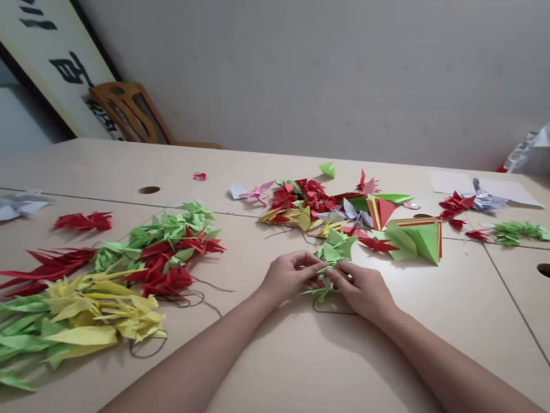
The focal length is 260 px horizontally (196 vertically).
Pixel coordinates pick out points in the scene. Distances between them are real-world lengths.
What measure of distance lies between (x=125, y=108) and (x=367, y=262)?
7.649 feet

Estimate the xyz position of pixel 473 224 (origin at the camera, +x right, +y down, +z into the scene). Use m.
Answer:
(0.469, 0.050, 0.557)

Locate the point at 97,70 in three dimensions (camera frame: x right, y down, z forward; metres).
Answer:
(-1.062, -1.073, 1.984)

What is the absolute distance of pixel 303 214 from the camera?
1.822 ft

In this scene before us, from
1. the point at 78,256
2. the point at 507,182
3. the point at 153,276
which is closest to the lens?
the point at 153,276

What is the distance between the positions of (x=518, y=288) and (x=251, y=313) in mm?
453

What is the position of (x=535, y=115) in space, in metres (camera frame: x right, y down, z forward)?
(1.678, -0.781, 1.622)

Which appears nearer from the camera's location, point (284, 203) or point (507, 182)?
point (284, 203)

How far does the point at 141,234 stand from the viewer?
48.7cm

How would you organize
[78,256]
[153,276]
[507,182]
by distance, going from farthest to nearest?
[507,182] > [78,256] > [153,276]

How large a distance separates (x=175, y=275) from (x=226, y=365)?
0.647 feet

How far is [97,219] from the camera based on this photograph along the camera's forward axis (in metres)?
0.612

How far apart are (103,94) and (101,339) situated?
7.236 ft

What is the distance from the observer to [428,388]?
224 millimetres

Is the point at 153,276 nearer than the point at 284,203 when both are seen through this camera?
Yes

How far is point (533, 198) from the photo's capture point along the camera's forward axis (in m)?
0.683

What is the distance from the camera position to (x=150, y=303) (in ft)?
1.222

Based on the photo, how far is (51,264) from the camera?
1.560 ft

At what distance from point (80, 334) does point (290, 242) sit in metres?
0.357

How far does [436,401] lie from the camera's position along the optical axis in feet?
0.698

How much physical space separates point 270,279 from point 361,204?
353mm

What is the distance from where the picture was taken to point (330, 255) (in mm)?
431
